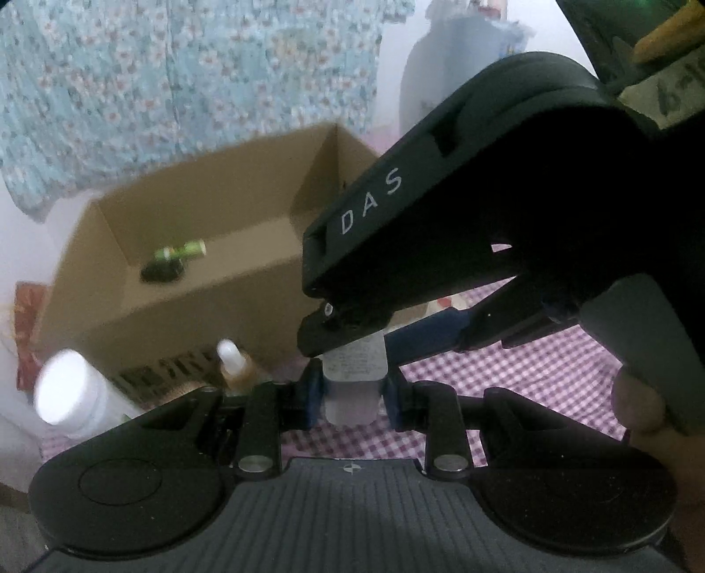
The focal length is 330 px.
Prompt: Which is closer to the camera if you compare the spot at pixel (381, 116) and the spot at pixel (254, 336)? Reply in plain English.
Response: The spot at pixel (254, 336) is closest.

Prompt: Which object lies further away from the lens, the spot at pixel (323, 207) or the spot at pixel (445, 318)? Reply in plain English.
Response: The spot at pixel (323, 207) is the more distant one.

Prompt: Can you measure the spot at pixel (445, 318) to the spot at pixel (381, 116)? Report lengths in centimeters. Reply in plain English.
Response: 104.0 centimeters or so.

Prompt: How far does the camera sit from the spot at pixel (518, 366)? Report lengths in centimeters. Reply in plain English.
Response: About 24.6 centimeters.

Prompt: Is the separation between the spot at pixel (550, 420) and the camera under 4 centimeters?
Response: nope

